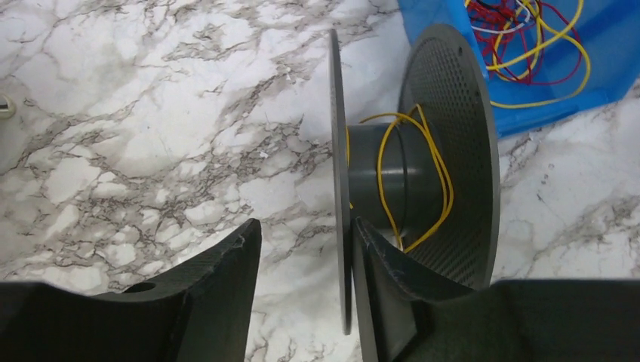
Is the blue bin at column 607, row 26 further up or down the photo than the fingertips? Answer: In the photo, the blue bin at column 607, row 26 appears further up.
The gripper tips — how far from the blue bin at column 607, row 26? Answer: Something like 31.0 cm.
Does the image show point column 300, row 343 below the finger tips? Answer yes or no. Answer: Yes.
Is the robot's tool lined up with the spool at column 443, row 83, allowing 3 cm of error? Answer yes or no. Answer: no
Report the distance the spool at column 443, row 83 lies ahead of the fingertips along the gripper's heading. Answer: Roughly 8.4 cm ahead of the tips.
